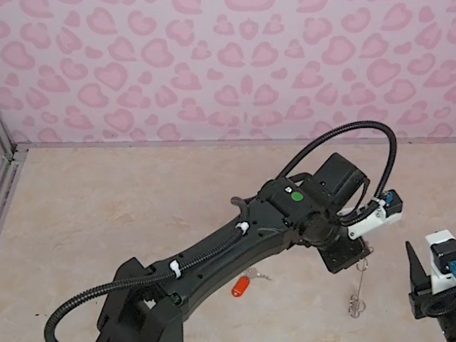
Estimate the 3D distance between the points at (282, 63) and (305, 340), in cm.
57.6
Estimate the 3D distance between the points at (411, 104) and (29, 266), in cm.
92.6
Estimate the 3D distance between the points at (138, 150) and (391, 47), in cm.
62.2
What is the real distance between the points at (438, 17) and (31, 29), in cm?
82.6
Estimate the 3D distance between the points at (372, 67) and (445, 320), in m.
0.637
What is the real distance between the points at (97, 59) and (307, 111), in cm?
49.4
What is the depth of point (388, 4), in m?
0.986
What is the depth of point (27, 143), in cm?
126.1
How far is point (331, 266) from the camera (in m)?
0.763
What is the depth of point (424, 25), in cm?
101.8
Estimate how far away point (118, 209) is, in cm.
111.1
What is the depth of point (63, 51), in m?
1.062
